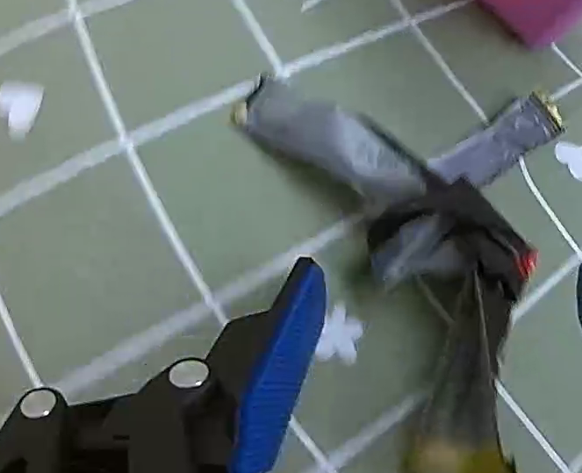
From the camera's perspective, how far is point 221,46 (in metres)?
0.153

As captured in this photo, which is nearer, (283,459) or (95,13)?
(283,459)

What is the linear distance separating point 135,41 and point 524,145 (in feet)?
0.410

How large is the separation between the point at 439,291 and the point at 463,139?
0.160 feet

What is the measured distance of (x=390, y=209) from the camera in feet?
0.450

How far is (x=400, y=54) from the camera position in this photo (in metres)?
0.162

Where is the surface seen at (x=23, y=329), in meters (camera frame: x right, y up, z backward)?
(-0.069, -0.025, -0.123)

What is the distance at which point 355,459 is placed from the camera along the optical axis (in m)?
0.127

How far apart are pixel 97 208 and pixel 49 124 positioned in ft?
0.094

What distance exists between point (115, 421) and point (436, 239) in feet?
0.293

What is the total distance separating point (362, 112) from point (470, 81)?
41 millimetres

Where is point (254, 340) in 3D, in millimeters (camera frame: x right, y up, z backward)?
(-7, -18, -94)

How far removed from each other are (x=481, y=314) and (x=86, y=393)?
101mm

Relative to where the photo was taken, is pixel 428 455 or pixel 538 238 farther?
pixel 538 238

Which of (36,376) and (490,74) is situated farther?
(490,74)

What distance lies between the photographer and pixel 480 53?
0.167m

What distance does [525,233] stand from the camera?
0.151m

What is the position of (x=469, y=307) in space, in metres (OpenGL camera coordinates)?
(0.045, -0.019, -0.134)

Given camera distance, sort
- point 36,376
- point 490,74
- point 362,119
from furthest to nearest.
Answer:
1. point 490,74
2. point 362,119
3. point 36,376

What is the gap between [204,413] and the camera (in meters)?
0.080

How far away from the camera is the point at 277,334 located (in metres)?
0.096

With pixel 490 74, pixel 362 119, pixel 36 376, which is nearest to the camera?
pixel 36 376

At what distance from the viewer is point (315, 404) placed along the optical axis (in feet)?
0.426
